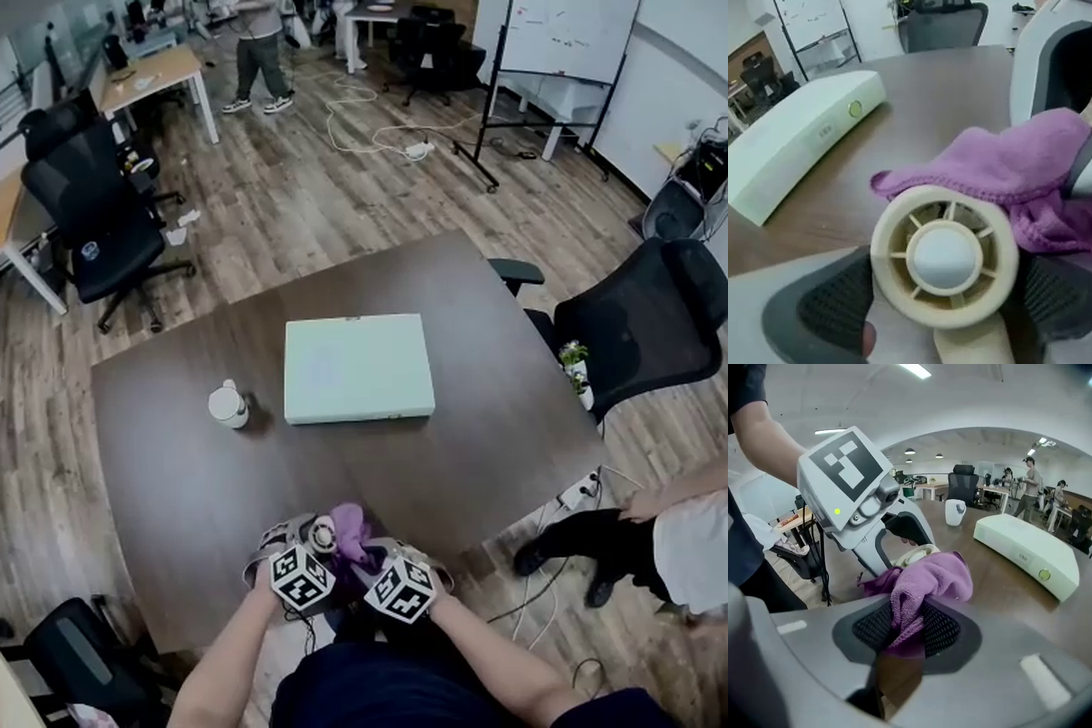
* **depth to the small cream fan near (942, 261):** 7.9 cm
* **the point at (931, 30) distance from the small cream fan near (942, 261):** 127.5 cm
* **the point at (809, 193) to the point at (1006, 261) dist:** 26.3 cm
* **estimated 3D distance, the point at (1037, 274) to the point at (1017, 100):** 9.0 cm
